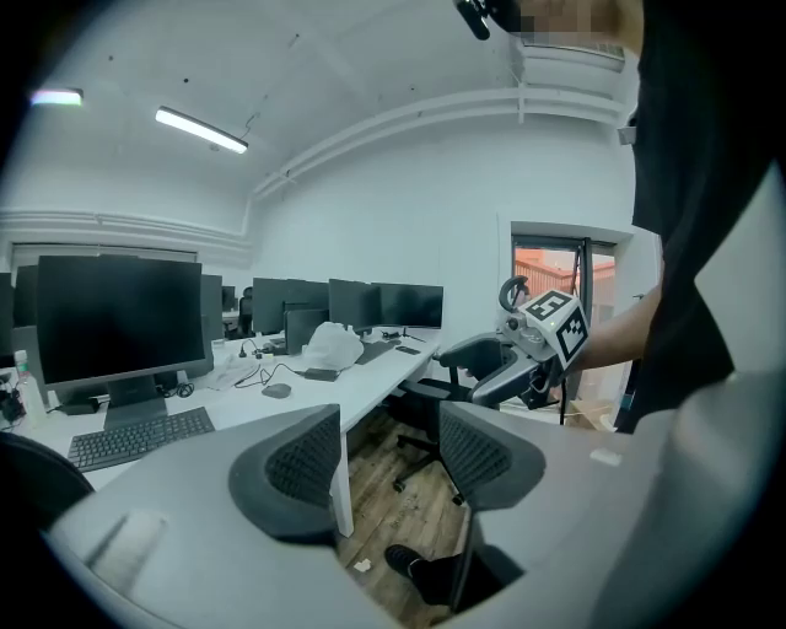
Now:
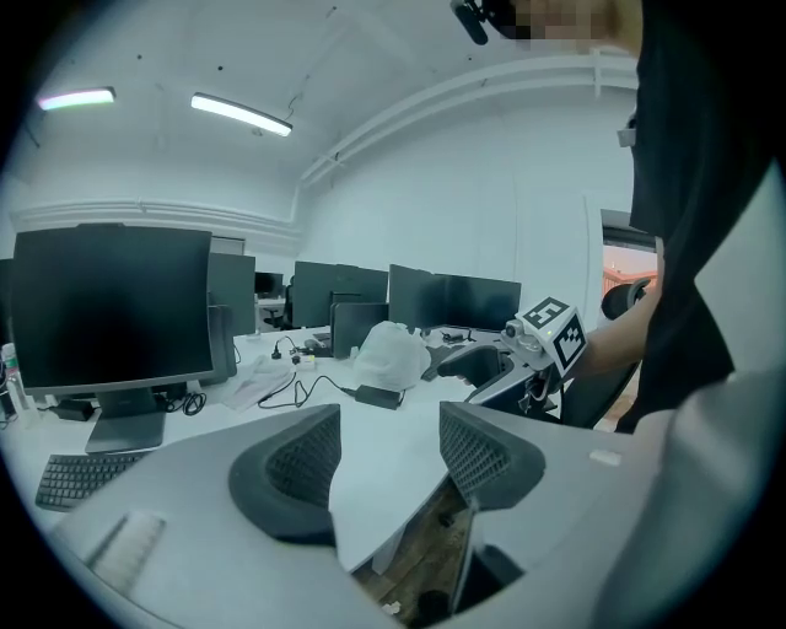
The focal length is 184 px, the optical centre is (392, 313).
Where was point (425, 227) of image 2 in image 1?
[366, 242]
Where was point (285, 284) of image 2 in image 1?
[238, 296]
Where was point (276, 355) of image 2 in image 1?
[243, 354]
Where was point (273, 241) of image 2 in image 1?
[225, 254]
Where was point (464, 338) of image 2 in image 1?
[400, 334]
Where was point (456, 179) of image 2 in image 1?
[392, 200]
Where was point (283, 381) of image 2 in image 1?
[250, 370]
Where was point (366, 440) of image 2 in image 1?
[312, 397]
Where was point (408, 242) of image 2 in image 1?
[351, 255]
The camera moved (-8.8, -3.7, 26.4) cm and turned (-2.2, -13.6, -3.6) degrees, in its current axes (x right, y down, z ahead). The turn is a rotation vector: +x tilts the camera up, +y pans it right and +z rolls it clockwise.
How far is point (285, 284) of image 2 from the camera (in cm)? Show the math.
Match in image 1: (238, 296)
Lens distortion: too large to triangulate
Depth by eye ≈ 330.3 cm
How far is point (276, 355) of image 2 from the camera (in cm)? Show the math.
Match in image 1: (243, 354)
Lens distortion: too large to triangulate
Depth by eye ≈ 65.8 cm
